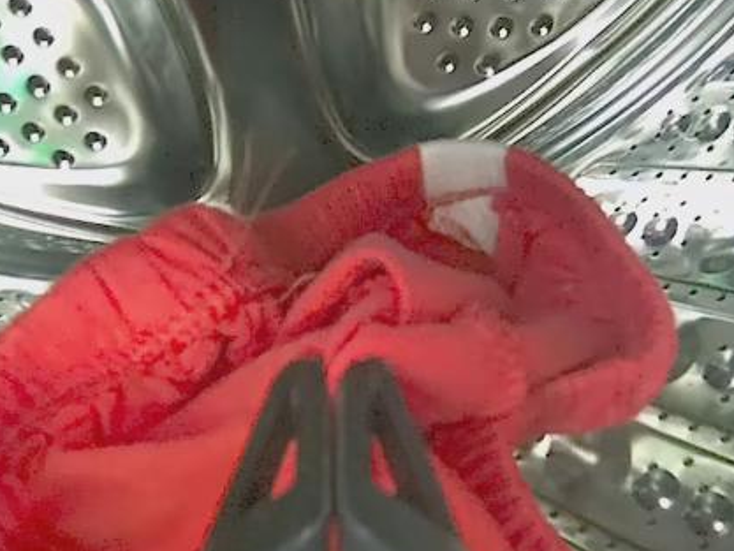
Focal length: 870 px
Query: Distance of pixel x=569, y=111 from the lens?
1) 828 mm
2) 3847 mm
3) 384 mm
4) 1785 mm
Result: 3)
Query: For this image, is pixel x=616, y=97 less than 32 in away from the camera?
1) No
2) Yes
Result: 2)
